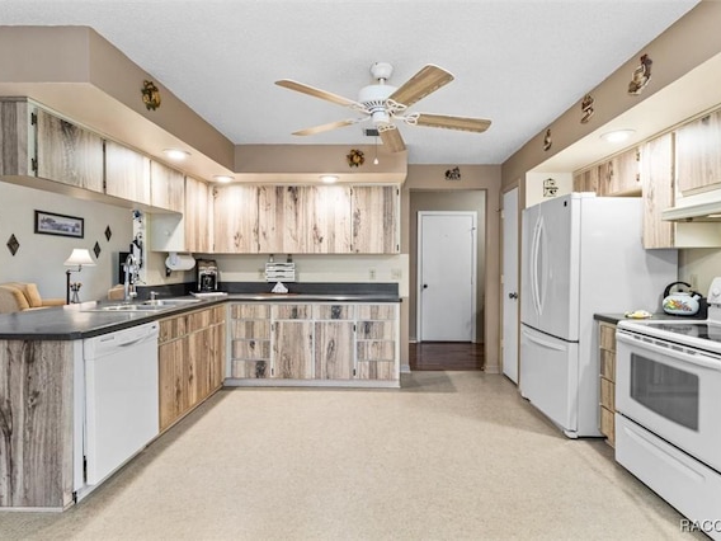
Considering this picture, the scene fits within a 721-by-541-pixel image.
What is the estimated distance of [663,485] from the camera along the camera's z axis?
204cm

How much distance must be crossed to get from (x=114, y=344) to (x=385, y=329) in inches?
95.1

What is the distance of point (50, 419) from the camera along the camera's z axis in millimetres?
2073

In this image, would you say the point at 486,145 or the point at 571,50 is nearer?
the point at 571,50

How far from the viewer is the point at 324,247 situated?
14.6 ft

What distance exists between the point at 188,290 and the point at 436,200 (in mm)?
3787

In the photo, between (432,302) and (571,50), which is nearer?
(571,50)

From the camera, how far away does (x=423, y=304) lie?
646 centimetres

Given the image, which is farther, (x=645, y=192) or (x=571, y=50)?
(x=645, y=192)

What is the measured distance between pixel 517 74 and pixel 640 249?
150cm

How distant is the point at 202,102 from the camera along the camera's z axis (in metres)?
2.97

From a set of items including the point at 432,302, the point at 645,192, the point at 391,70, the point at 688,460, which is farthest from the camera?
the point at 432,302

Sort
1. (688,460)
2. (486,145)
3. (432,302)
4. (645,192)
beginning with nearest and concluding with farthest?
(688,460) → (645,192) → (486,145) → (432,302)

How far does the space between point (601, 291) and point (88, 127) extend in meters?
3.51

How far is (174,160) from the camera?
3540 mm

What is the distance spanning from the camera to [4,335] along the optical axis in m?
2.03

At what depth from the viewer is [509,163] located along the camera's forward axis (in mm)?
4448

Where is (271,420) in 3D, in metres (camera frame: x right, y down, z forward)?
(-0.69, 1.16, 3.25)

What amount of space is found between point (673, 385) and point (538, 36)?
71.8 inches

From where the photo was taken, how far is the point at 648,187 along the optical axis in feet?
9.10

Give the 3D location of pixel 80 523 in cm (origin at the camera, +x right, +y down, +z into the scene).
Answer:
(-131, 118, 198)

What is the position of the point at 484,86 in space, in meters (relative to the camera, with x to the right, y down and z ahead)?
(0.78, -1.15, 2.62)

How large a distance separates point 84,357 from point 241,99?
1.88 m
